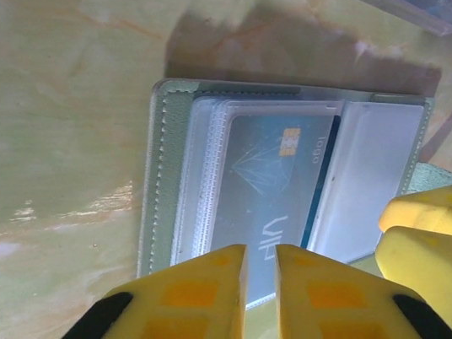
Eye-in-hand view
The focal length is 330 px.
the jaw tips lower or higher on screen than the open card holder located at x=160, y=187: lower
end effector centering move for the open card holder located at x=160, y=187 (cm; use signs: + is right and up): [-3, 0]
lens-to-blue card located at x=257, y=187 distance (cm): 12
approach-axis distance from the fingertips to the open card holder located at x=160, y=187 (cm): 2
